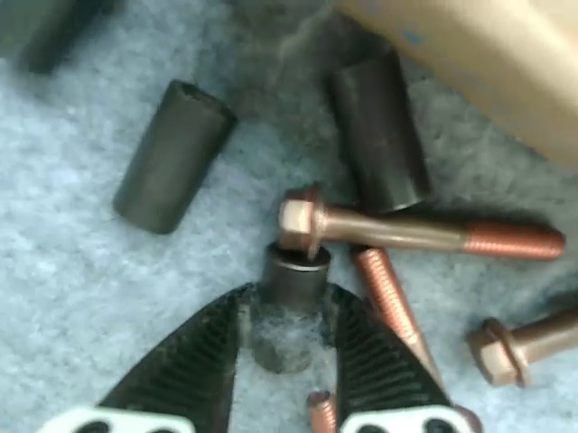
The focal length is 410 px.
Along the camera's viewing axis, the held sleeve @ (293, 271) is 9.7 cm out.
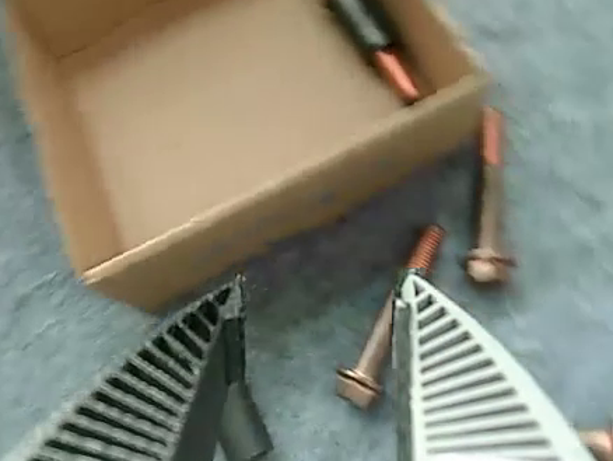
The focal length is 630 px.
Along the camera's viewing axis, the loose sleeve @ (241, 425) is 22.8 cm out.
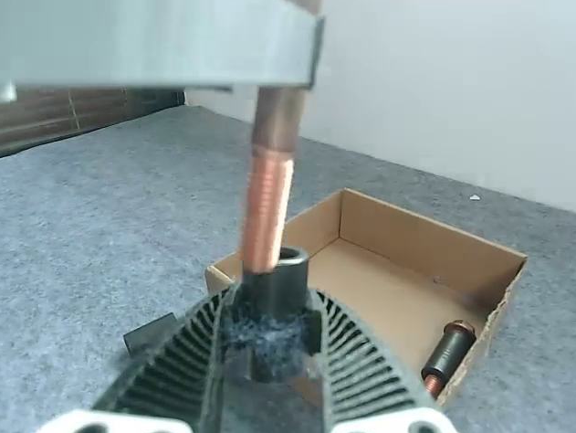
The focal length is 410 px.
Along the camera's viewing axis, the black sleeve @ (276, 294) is 10.5 cm out.
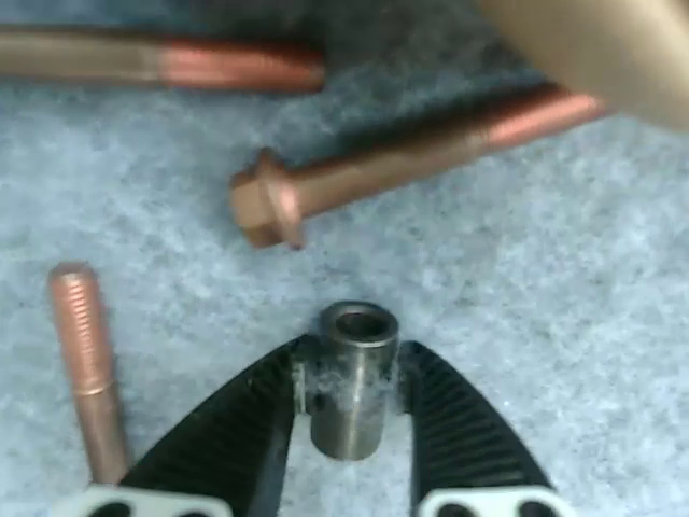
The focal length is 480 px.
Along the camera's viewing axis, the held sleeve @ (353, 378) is 10.3 cm out.
